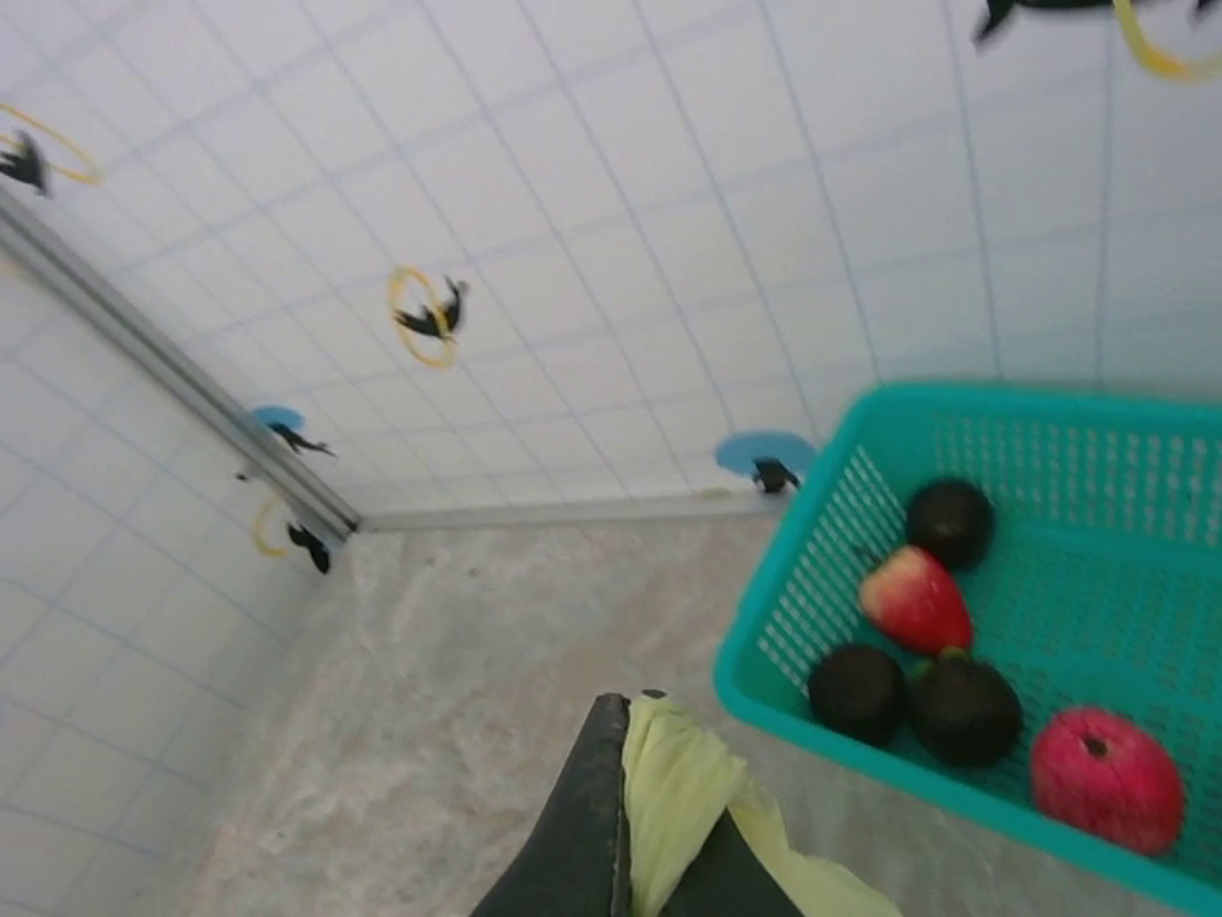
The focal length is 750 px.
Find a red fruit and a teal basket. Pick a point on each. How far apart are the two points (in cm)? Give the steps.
Red fruit: pixel (909, 597), depth: about 47.5 cm
Teal basket: pixel (1093, 597), depth: about 47.1 cm
Offset in the image plane: about 11.6 cm
Depth offset = 47.5 - 47.1 = 0.4 cm
Total distance = sqrt(offset in the image plane^2 + depth offset^2) = sqrt(11.6^2 + 0.4^2) = 11.6 cm
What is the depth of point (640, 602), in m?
0.640
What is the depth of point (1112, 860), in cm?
29.9
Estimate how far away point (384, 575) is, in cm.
82.5
